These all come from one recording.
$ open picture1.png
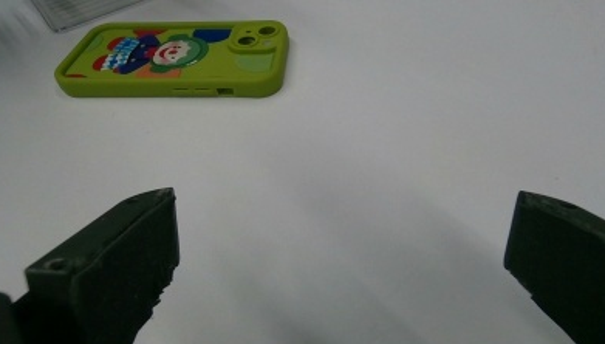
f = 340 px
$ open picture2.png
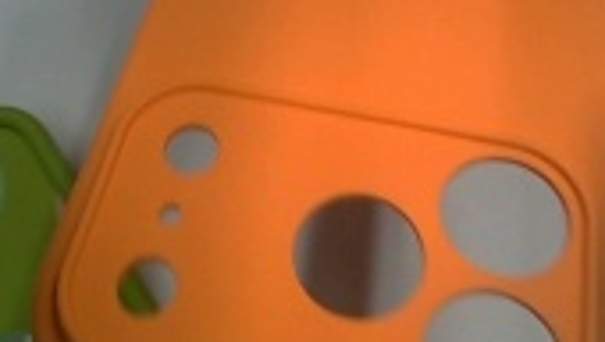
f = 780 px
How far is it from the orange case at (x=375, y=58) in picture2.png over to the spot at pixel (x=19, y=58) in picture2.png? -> 13.2 cm
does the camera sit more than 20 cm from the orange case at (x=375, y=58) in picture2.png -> nope
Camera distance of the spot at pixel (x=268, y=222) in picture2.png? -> 10.8 cm
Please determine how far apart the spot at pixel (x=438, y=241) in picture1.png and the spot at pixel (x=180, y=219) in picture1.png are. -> 12.2 cm
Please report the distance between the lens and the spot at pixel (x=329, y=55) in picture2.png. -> 12.1 cm
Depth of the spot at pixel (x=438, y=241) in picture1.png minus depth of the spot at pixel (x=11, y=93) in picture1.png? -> -8.8 cm
